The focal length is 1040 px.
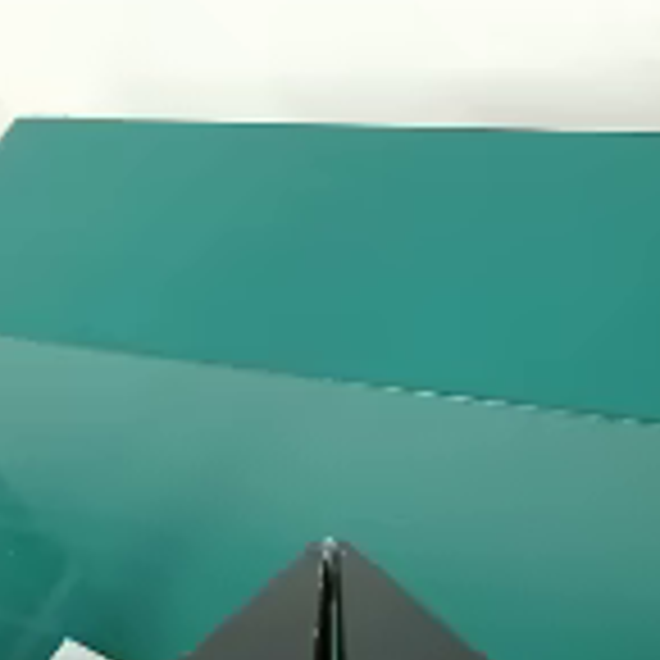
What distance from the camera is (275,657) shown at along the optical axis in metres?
0.119

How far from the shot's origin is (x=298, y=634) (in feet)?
0.416

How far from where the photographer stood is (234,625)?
0.129 m

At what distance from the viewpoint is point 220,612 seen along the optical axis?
63.9 centimetres
